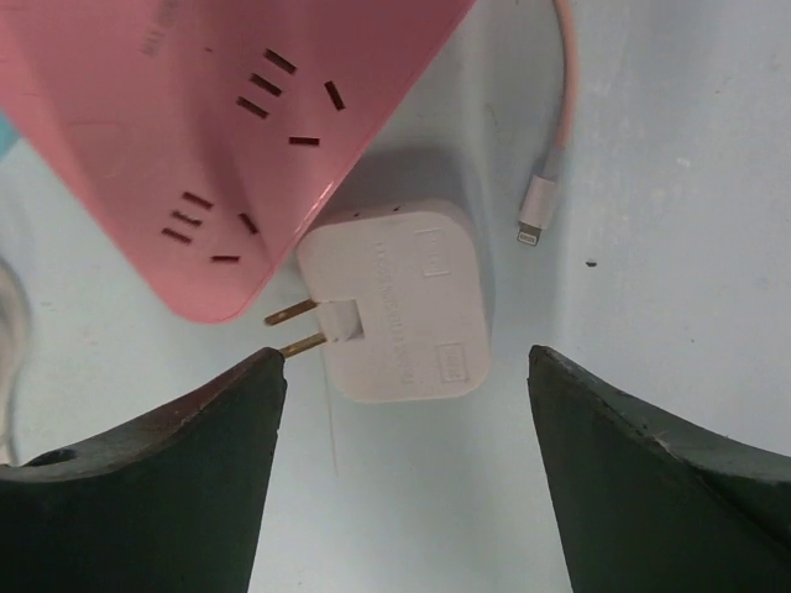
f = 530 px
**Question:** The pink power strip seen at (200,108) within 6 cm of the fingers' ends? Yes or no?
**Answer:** no

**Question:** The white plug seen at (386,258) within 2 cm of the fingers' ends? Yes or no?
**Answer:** no

